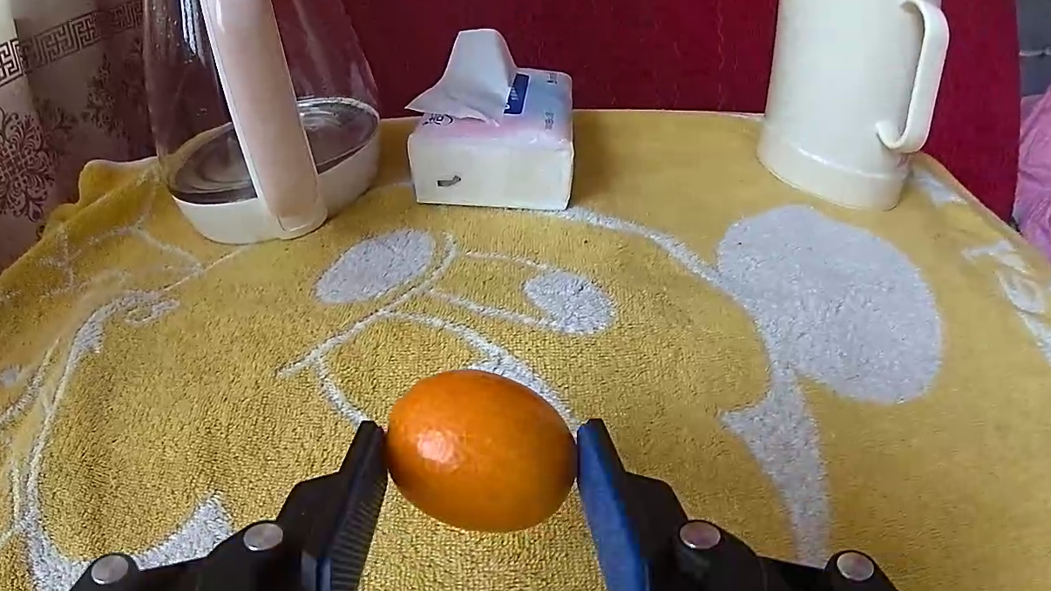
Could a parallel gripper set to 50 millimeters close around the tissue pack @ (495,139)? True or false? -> False.
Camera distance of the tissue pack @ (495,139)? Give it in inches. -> 11.2 inches.
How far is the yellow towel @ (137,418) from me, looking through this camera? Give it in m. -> 0.190 meters.
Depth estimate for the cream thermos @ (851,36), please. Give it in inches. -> 9.6 inches.
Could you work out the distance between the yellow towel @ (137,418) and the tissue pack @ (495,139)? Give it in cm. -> 22.7 centimeters.
